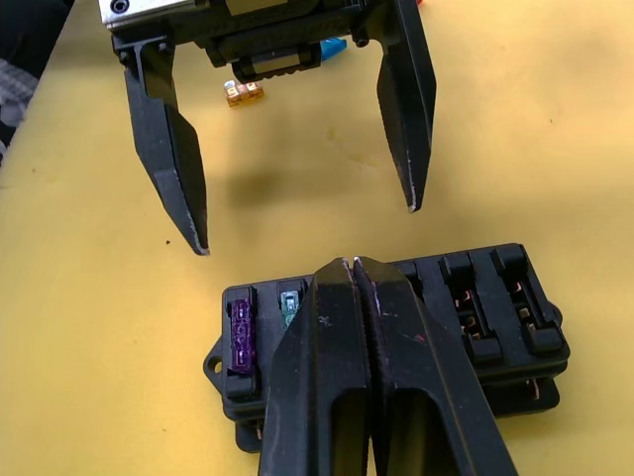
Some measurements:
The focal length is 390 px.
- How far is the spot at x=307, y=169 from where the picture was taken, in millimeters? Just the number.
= 172
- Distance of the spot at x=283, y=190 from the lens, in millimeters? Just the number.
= 167
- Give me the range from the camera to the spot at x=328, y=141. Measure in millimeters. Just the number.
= 179
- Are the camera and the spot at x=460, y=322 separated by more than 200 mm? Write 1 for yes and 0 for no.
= 0
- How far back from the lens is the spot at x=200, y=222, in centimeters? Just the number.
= 12.9
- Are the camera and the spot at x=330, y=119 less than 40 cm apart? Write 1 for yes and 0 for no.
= 1
